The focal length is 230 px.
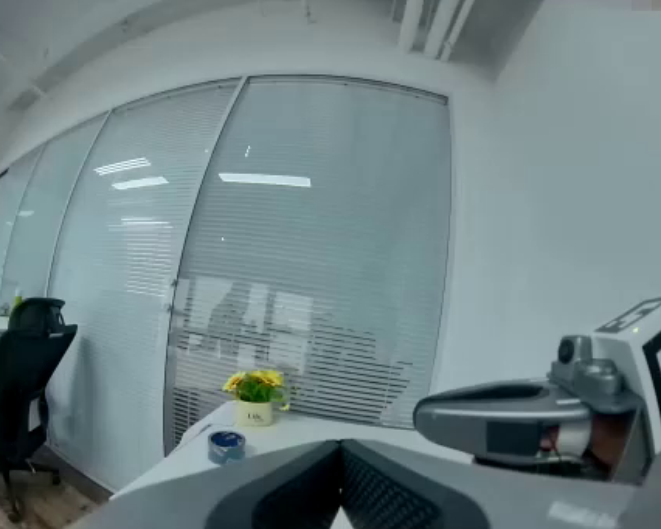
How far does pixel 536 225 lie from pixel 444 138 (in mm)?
587

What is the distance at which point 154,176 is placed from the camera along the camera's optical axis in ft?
3.331

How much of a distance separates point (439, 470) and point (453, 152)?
1.185 m

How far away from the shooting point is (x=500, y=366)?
57.5 centimetres

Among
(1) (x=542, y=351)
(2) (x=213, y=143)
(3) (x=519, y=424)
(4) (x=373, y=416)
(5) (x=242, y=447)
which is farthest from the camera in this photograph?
(2) (x=213, y=143)

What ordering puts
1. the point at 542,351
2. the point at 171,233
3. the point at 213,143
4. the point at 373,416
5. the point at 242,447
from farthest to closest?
the point at 213,143, the point at 171,233, the point at 373,416, the point at 542,351, the point at 242,447

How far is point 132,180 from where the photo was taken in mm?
1024

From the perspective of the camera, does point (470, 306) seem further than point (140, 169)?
No

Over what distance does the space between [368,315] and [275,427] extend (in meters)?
0.487

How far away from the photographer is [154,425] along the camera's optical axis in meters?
0.710

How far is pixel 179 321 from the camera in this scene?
0.841 metres

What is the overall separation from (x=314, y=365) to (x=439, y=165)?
965 mm

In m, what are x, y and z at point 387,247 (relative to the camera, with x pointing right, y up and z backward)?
(0.209, 0.066, -0.868)

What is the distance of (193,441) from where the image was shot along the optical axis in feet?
1.358

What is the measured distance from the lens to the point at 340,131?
1018 millimetres

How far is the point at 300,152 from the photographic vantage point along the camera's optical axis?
39.14 inches

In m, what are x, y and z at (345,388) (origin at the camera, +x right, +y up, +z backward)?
(0.054, -0.437, -0.749)

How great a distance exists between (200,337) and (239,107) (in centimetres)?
111.7

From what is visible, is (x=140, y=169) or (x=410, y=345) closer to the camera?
(x=410, y=345)

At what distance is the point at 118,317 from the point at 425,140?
1.596 metres

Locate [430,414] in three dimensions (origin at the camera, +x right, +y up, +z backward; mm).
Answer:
(56, -80, -105)

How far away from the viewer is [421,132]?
3.298ft

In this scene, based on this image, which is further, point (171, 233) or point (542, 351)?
point (171, 233)
